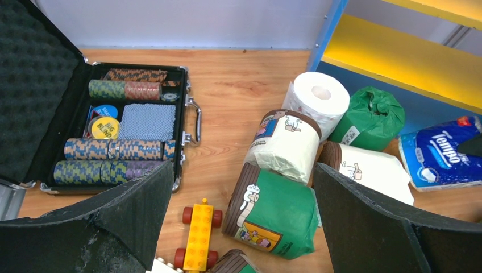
Which side of the fingers is the blue pack at column 440, row 168 on, and how far over? Roughly is fine. -> right 32 cm
depth of the green roll at column 372, row 122
Roughly is fine. -> 43 cm
How far ahead along the tool axis is the blue pack at column 440, row 168 from the TCP? Roughly is fine. -> 13 cm
